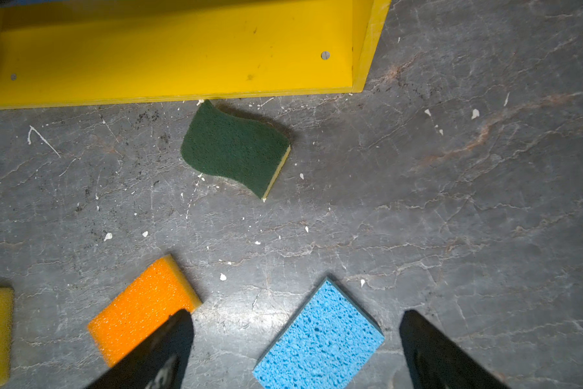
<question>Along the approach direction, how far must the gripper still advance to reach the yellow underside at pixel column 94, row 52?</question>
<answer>About 27.7 cm</answer>
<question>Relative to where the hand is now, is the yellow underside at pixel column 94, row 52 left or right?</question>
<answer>Left</answer>
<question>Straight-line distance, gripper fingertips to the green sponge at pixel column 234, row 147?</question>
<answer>About 18.6 cm</answer>
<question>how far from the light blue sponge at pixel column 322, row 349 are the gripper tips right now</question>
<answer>About 15.8 cm</answer>
